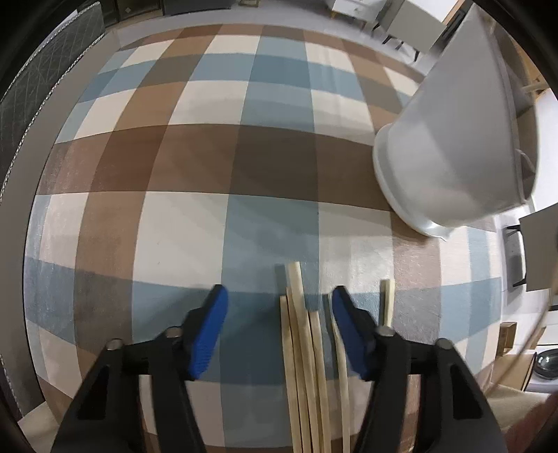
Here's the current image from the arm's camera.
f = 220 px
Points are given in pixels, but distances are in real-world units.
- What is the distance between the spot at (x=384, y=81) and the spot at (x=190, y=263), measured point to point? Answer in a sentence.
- Going straight from the spot at (x=384, y=81) to the spot at (x=190, y=263) covers 312 millimeters.
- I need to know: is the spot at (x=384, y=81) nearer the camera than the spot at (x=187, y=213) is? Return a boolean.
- false
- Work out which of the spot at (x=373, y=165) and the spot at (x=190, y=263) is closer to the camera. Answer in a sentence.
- In the depth comparison of the spot at (x=373, y=165) and the spot at (x=190, y=263), the closer one is the spot at (x=190, y=263).
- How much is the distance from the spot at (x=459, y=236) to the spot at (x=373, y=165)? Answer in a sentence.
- The direct distance between the spot at (x=459, y=236) and the spot at (x=373, y=165) works out to 128 millimeters.
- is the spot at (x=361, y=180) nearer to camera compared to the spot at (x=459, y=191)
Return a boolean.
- false
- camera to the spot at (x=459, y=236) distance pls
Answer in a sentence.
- The spot at (x=459, y=236) appears at a camera distance of 169 millimeters.
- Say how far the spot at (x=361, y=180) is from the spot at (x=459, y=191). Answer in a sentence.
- A string stretched from the spot at (x=361, y=180) to the spot at (x=459, y=191) would measure 81 millimeters.
